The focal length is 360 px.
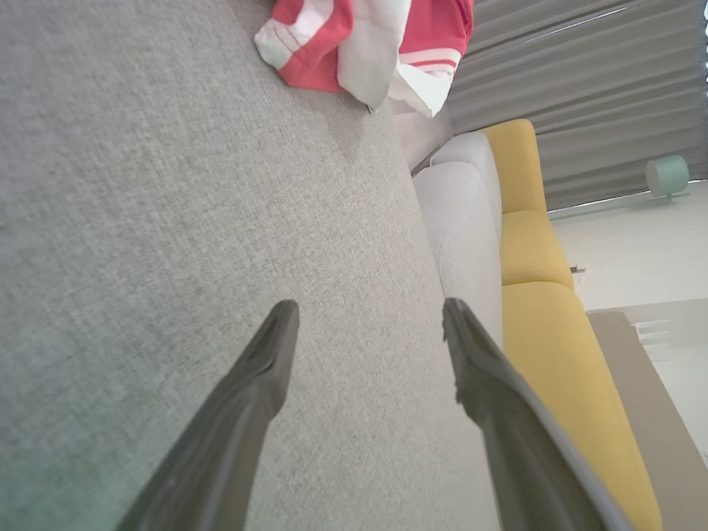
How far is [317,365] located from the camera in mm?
165

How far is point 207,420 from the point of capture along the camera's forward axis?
67mm

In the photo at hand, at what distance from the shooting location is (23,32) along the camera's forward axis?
89 millimetres

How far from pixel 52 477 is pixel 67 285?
0.04m

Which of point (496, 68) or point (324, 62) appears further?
point (496, 68)

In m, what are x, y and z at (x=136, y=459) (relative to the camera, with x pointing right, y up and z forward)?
(-0.059, -0.053, 0.097)

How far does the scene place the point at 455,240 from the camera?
739 millimetres

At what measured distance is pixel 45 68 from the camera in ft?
0.30

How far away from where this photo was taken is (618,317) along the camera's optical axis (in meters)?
1.67

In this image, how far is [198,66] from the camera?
0.441ft

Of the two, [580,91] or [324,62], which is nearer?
[324,62]

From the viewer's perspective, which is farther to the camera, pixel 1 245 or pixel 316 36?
pixel 316 36

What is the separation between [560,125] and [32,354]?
3.81m

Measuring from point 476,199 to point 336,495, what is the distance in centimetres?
109.0

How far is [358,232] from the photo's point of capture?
222mm

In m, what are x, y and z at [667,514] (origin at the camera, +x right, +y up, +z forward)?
(0.833, -0.663, 0.855)

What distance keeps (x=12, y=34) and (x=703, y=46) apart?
408.9cm
